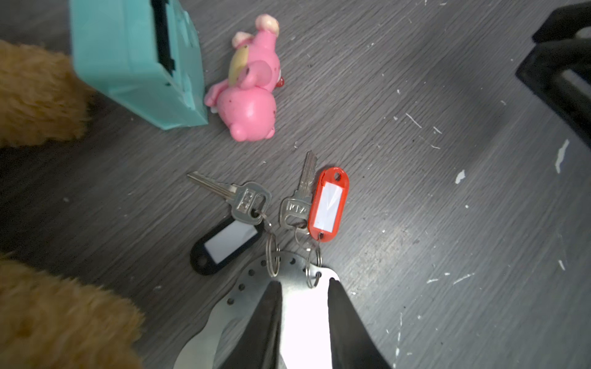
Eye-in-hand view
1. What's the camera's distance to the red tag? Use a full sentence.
The z-distance from the camera to the red tag is 5.5 in.
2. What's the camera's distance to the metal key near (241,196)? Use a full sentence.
The z-distance from the camera to the metal key near (241,196) is 5.3 in.
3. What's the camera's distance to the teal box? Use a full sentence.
The z-distance from the camera to the teal box is 3.1 in.
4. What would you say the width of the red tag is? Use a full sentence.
The real-world width of the red tag is close to 0.9 in.
